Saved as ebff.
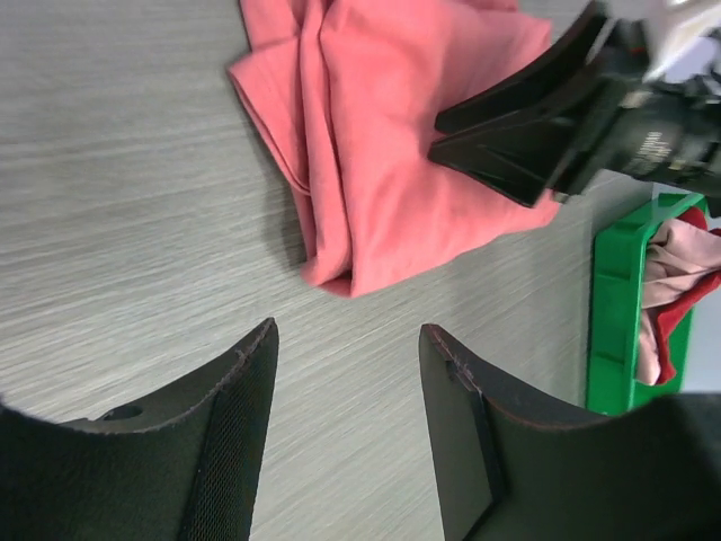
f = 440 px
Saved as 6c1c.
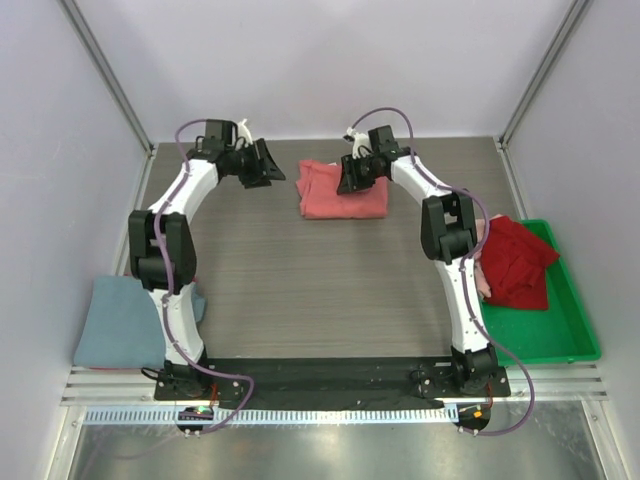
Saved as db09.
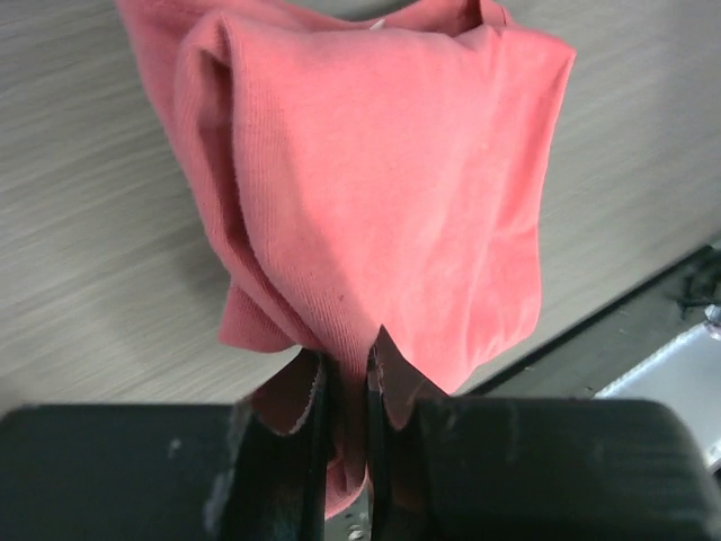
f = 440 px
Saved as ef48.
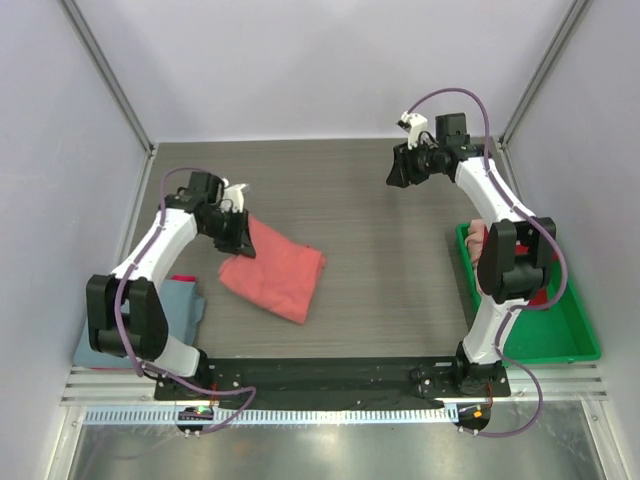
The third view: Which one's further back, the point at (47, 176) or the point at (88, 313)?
The point at (88, 313).
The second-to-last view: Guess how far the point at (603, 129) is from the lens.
31.2 cm.
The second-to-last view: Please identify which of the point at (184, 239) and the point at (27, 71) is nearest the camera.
The point at (27, 71).
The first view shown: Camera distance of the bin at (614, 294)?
55.6 cm.
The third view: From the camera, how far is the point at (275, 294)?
12.0 cm.
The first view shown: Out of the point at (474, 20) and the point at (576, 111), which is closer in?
The point at (576, 111).
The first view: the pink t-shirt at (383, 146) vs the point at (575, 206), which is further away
The point at (575, 206).
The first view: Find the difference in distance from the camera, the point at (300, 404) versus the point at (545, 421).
24.6 cm.
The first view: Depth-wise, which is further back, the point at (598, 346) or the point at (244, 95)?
The point at (598, 346).
